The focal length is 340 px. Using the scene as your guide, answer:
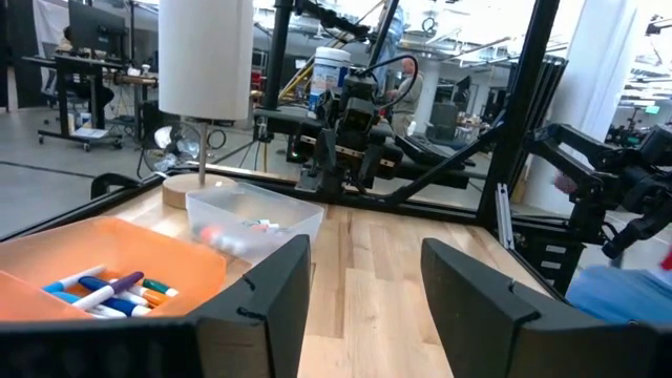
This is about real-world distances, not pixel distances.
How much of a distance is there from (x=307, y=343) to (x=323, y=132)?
1.047 ft

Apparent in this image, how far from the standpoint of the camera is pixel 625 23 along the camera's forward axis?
2.71 m

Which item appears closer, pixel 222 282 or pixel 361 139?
pixel 222 282

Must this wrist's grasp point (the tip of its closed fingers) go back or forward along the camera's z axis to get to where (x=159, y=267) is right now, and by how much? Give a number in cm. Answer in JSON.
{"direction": "forward", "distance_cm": 23.6}

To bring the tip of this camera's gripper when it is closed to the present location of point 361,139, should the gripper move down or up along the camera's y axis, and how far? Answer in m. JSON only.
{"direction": "up", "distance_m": 0.098}

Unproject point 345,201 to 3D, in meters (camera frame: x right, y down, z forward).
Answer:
(0.012, 0.016, 0.604)

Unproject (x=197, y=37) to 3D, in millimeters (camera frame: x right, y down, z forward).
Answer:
(-203, -223, 487)

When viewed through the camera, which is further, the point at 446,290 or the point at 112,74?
the point at 112,74

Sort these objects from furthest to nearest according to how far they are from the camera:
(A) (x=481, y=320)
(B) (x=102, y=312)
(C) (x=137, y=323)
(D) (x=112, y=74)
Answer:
(D) (x=112, y=74) → (B) (x=102, y=312) → (A) (x=481, y=320) → (C) (x=137, y=323)

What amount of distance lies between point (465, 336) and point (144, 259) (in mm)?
362

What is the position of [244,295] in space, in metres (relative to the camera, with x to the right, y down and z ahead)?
(-0.019, 0.020, 0.067)

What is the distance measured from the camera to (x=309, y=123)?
54.0cm

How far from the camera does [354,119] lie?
50.1 centimetres

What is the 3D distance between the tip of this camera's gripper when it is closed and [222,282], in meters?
0.27

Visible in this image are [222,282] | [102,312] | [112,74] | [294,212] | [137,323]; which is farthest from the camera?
[112,74]

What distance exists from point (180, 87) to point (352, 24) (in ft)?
0.99

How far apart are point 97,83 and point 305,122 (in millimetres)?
3413

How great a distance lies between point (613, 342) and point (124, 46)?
13.431ft

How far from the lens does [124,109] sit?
11.263 ft

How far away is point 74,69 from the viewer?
9.784ft

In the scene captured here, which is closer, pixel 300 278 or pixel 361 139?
pixel 300 278

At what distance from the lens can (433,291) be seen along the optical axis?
9.5 centimetres

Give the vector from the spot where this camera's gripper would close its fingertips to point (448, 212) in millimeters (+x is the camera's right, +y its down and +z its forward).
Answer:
(191, 18, 512)

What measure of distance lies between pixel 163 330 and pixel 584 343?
0.173ft

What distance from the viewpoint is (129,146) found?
296.6 centimetres

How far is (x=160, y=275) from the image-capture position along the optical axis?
34.3 cm

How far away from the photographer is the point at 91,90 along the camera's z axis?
120.71 inches
